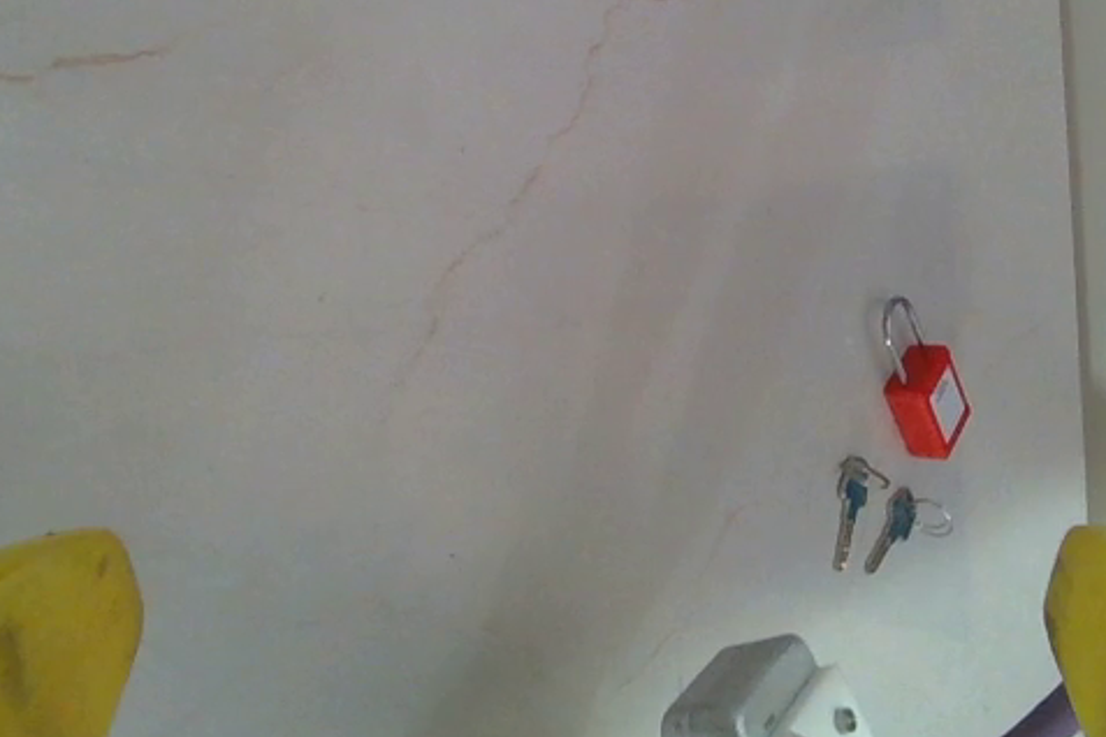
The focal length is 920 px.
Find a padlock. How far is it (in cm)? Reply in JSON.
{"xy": [923, 390], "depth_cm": 44.7}
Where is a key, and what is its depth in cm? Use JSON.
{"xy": [903, 515], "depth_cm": 46.0}
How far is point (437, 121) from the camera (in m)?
0.281
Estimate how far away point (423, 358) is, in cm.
27.2
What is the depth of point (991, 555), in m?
0.531
